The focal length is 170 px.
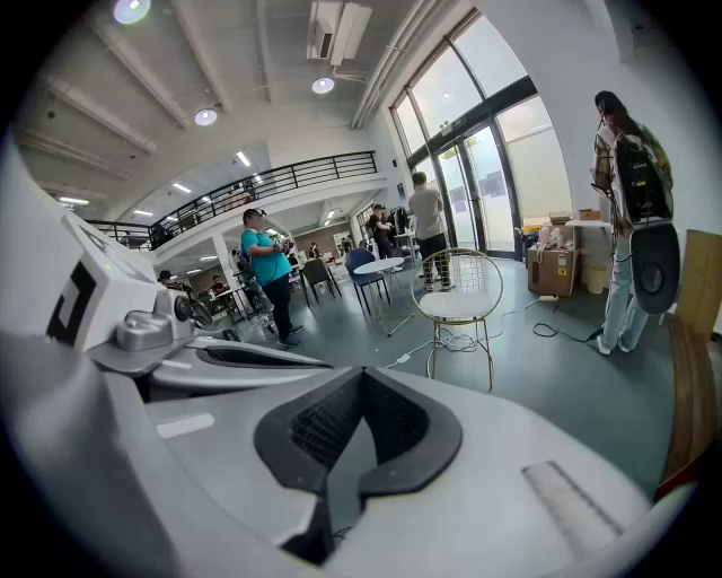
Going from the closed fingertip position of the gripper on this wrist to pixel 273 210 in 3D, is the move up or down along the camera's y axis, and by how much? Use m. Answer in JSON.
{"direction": "up", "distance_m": 2.098}

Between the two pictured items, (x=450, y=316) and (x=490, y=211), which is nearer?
(x=450, y=316)

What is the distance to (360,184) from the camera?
469.5cm

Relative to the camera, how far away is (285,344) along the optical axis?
1.93 meters

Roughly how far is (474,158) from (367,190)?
3.16m

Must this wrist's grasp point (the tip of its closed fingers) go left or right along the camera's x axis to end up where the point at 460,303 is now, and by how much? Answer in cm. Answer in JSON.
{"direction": "right", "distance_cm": 55.8}

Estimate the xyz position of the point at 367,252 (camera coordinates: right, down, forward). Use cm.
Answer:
(5.0, -46.4, 239.3)

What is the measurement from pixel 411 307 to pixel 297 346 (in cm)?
143.1

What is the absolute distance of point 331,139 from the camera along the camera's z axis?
437.5 cm

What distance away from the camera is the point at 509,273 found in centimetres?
199.9

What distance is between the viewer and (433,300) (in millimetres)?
990

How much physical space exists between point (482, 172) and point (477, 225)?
39.12 inches

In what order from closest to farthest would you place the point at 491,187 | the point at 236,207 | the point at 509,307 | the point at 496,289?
the point at 509,307 → the point at 496,289 → the point at 491,187 → the point at 236,207

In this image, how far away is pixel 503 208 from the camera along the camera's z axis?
2247mm

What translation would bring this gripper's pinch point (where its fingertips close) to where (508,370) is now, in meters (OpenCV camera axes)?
(0.914, 0.488, 0.704)

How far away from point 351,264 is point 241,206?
4038mm

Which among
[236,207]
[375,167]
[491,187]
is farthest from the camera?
[375,167]

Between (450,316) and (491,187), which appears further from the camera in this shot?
(491,187)

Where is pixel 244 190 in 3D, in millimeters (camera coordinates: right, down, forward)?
(-3551, -2815, 4069)

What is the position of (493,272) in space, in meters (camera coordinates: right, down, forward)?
(1.961, -0.184, 2.206)

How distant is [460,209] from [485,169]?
979 mm

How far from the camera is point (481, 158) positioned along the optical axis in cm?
223.4

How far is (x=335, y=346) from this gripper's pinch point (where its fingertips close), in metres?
1.69

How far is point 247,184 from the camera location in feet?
13.33

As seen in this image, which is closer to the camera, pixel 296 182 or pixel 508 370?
pixel 508 370

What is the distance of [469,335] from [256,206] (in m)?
5.31

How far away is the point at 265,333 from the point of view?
241.6 cm
